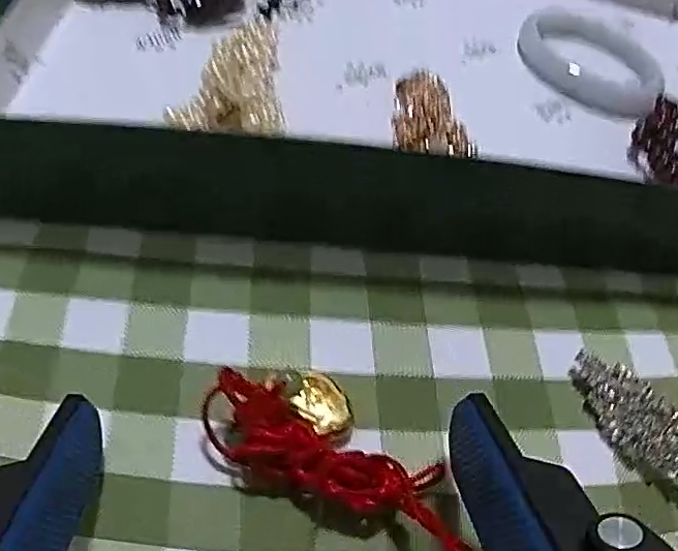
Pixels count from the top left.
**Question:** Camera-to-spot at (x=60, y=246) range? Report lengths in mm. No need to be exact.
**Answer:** 150 millimetres

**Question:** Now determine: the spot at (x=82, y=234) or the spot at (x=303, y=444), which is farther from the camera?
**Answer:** the spot at (x=82, y=234)

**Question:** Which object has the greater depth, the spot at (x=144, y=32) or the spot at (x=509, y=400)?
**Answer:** the spot at (x=144, y=32)

